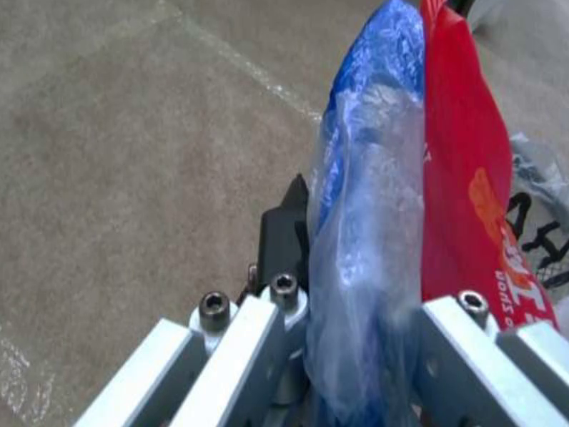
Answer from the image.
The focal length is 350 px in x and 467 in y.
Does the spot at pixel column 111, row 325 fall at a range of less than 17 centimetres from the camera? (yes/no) No.
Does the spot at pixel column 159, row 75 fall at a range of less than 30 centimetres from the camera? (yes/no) No.
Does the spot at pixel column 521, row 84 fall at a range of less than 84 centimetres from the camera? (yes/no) No.
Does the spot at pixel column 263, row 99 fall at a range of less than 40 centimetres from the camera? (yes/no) No.
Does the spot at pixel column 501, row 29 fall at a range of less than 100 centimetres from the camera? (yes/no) No.
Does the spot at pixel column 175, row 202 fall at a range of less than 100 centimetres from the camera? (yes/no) Yes.
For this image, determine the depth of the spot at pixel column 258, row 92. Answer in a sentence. The estimated depth of the spot at pixel column 258, row 92 from the camera is 74.2 centimetres.
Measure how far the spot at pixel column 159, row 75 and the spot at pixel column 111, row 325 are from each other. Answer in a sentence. Between the spot at pixel column 159, row 75 and the spot at pixel column 111, row 325, the distance is 41.0 centimetres.
